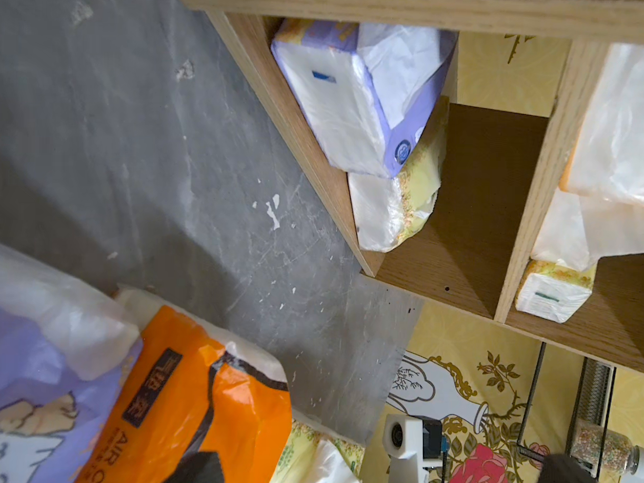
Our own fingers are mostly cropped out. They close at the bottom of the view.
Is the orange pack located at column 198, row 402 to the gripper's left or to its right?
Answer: left
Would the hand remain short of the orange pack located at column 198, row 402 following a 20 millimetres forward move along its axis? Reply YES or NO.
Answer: YES
